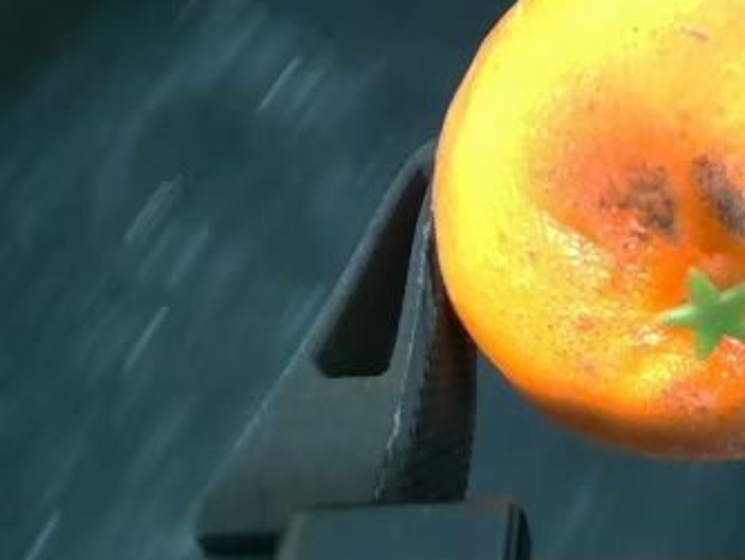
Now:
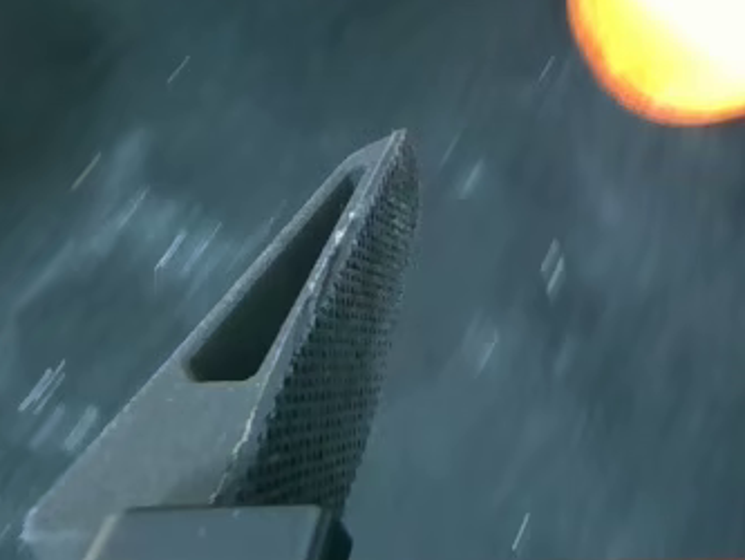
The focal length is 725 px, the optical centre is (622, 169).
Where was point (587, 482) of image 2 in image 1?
hidden
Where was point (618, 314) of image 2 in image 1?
hidden
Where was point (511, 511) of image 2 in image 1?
hidden
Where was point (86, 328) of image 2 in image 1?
[190, 159]
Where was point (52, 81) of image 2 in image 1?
out of view
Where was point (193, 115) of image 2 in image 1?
out of view
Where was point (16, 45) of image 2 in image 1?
out of view
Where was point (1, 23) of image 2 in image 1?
out of view
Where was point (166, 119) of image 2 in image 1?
out of view
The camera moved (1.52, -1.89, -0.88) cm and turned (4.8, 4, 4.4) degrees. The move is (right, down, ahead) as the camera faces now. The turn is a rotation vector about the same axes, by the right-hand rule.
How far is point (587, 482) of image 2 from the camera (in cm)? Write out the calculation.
Match in image 1: hidden, so can't triangulate
Estimated depth ~ 22.0 cm
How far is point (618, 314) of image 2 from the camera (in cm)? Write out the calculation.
Match in image 1: hidden, so can't triangulate
Estimated depth ~ 22.7 cm
